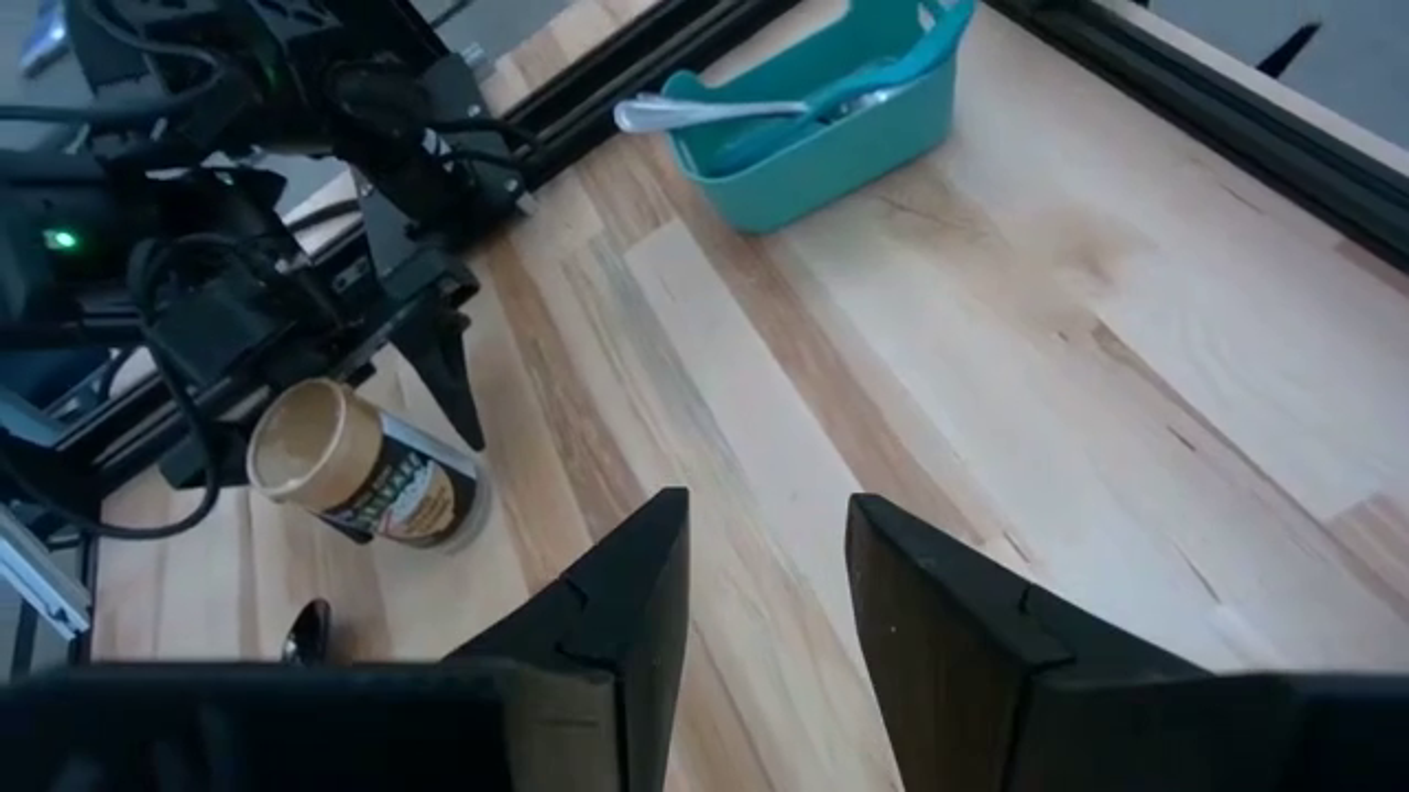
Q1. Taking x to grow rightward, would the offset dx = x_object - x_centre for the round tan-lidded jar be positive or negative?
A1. negative

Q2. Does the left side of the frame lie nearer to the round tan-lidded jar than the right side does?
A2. yes

